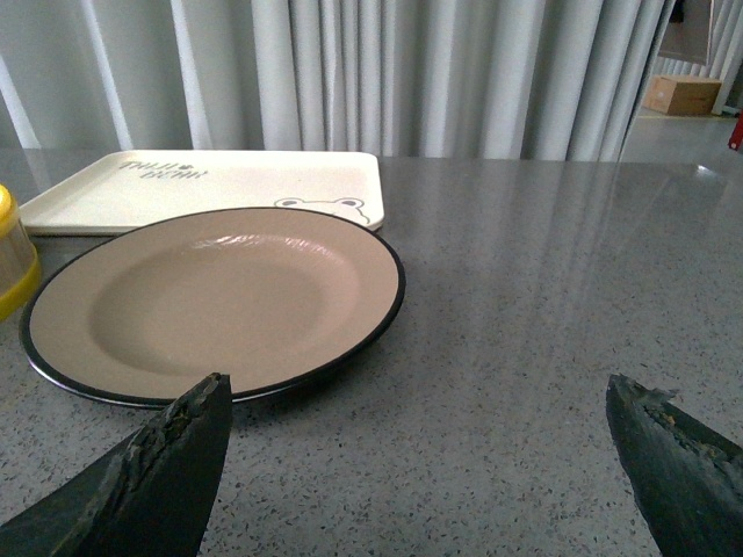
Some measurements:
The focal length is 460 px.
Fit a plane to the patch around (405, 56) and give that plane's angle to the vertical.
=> 4 degrees
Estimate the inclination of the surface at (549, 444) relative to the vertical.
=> 90 degrees
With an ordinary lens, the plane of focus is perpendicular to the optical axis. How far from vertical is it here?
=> 30 degrees
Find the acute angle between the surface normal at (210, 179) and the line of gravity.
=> 1 degree
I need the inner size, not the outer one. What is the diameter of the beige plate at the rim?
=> 0.203 meters
